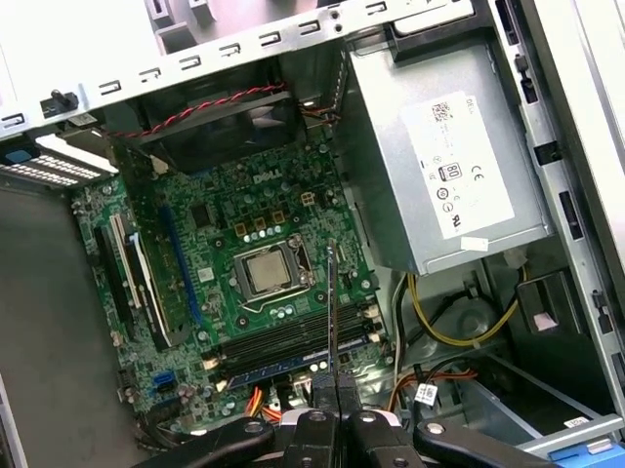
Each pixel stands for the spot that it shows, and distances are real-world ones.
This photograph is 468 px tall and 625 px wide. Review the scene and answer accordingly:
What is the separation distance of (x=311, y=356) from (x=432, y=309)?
12.2cm

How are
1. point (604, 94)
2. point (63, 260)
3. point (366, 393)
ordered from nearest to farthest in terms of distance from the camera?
point (604, 94) < point (63, 260) < point (366, 393)

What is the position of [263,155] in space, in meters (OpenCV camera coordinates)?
(-0.044, -0.076, 0.357)

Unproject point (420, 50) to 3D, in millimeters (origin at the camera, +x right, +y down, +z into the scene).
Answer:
(61, -104, 213)

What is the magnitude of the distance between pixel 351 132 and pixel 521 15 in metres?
0.122

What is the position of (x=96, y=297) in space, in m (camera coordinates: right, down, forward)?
(-0.194, 0.054, 0.348)

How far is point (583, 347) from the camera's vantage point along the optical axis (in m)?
0.224

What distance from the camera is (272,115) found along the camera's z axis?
0.817 feet

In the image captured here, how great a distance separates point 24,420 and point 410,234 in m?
0.261

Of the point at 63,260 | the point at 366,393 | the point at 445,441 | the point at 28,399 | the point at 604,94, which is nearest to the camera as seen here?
the point at 445,441

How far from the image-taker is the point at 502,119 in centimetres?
21.7

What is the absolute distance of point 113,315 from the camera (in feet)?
1.149

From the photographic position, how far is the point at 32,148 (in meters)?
0.229

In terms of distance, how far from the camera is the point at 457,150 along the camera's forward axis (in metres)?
0.217

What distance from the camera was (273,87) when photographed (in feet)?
0.715

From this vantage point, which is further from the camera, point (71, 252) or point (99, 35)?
point (99, 35)

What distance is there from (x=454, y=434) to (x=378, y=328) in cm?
23.8

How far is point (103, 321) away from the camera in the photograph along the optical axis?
0.348m

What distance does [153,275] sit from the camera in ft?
0.928

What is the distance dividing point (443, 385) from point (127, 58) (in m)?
0.426

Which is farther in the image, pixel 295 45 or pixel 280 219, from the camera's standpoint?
pixel 280 219

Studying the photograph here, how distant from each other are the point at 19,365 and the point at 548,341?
358 millimetres

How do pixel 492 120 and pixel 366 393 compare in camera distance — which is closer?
pixel 492 120
